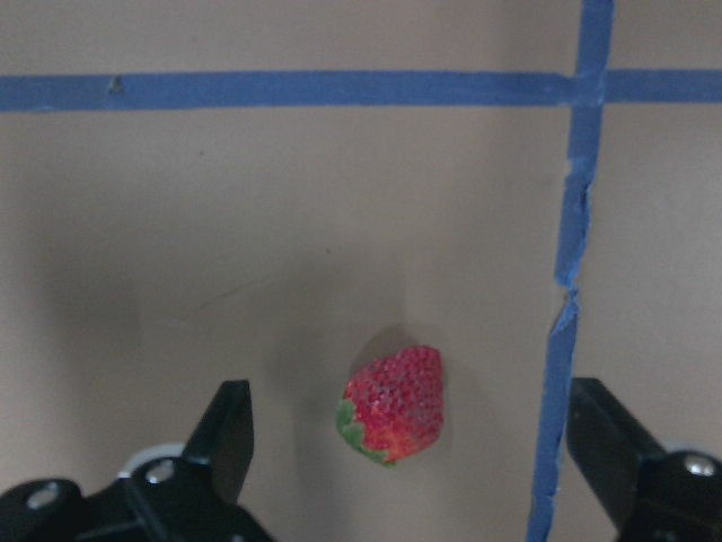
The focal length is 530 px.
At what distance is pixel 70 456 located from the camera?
0.181 meters

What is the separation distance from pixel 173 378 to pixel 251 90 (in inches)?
3.77

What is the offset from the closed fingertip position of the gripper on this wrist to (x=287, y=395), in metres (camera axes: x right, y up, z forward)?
(-0.040, -0.005, 0.020)

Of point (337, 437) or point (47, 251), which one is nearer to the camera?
point (47, 251)

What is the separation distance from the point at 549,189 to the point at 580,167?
11 mm

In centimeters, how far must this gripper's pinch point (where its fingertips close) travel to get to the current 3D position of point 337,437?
4.1

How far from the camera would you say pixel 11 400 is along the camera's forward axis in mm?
174

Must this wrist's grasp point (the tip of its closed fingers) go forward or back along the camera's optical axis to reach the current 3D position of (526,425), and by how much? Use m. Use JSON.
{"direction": "forward", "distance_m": 0.030}

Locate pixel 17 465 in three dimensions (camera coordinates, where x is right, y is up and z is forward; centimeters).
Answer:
(-12.2, -6.8, 18.1)

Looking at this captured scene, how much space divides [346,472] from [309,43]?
0.143 m

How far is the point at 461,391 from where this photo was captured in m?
0.184

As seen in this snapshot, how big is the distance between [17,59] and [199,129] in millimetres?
51

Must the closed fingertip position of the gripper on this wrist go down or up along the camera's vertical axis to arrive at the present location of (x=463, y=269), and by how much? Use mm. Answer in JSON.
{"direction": "up", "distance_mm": 38}

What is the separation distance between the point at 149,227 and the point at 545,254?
0.408ft

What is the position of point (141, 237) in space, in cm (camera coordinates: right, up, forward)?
(-6.9, 0.9, 16.0)

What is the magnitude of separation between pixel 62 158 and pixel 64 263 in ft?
0.105

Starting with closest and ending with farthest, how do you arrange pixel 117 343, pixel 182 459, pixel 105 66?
pixel 182 459, pixel 105 66, pixel 117 343

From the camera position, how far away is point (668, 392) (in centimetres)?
19.0

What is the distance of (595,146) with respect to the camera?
0.162m

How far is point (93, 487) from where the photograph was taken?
0.609ft

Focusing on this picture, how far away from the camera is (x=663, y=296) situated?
17.8 centimetres

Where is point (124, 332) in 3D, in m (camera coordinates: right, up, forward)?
(-0.079, -0.020, 0.169)

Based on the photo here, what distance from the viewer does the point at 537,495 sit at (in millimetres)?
199

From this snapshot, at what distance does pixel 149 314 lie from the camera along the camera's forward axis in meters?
0.168

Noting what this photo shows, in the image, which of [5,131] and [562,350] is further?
[562,350]

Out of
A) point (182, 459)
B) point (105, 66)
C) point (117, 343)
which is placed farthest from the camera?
point (117, 343)
